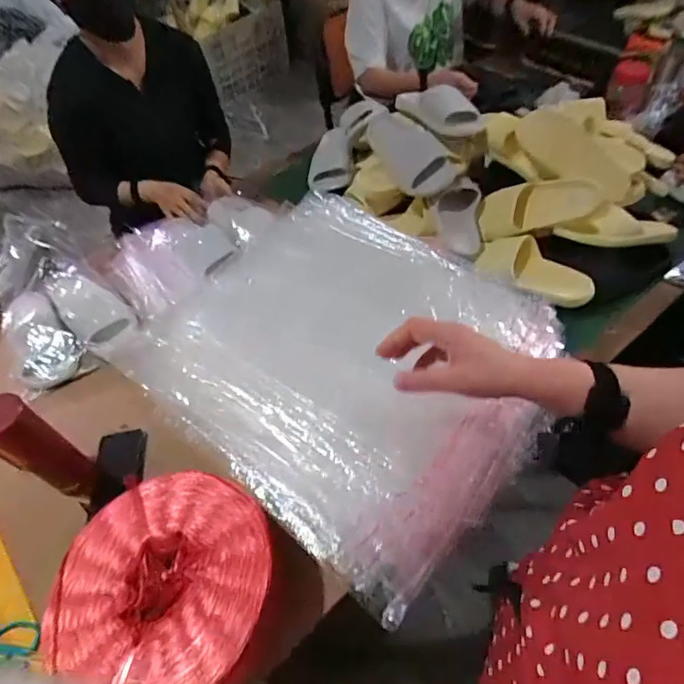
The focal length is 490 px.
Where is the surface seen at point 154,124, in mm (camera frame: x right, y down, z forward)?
(-535, -620, 1387)

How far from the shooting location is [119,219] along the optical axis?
1.463 metres

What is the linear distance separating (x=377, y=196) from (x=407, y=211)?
0.113m

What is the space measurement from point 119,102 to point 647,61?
1613 millimetres

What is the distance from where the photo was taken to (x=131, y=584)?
60.7cm

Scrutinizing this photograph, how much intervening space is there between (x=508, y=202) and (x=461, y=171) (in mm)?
135

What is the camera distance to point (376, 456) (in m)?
0.499

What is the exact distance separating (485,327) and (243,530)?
41.1 centimetres

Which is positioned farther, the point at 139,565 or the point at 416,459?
the point at 139,565

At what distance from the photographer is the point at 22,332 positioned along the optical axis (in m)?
0.980

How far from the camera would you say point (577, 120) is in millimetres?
1165

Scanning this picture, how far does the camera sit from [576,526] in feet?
1.244

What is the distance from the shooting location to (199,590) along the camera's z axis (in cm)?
61.4

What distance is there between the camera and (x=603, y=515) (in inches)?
12.98

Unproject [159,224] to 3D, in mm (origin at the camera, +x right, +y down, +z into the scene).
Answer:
(-443, -285, 1181)

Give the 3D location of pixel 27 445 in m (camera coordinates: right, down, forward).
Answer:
(-0.453, 0.150, 0.699)

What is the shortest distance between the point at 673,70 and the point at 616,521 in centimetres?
156.7

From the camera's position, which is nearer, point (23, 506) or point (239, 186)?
point (23, 506)

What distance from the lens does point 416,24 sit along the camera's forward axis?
72.83 inches

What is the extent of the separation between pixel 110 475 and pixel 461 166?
99.1cm

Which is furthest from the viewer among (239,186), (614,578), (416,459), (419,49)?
(419,49)

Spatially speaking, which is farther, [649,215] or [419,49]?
[419,49]

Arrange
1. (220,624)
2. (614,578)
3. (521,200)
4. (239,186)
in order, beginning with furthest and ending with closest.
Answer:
(239,186) > (521,200) > (220,624) > (614,578)
